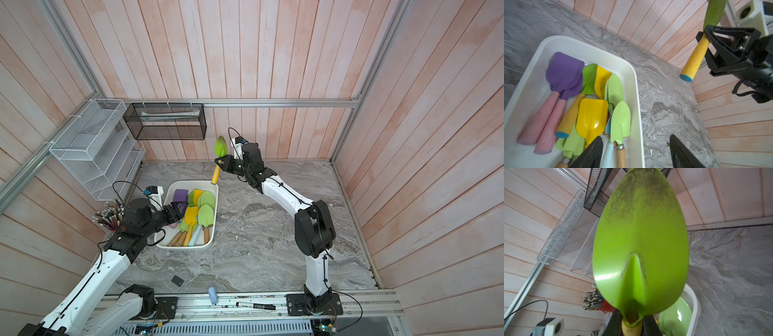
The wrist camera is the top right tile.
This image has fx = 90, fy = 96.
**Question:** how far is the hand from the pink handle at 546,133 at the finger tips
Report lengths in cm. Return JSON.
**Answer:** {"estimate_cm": 18.4}

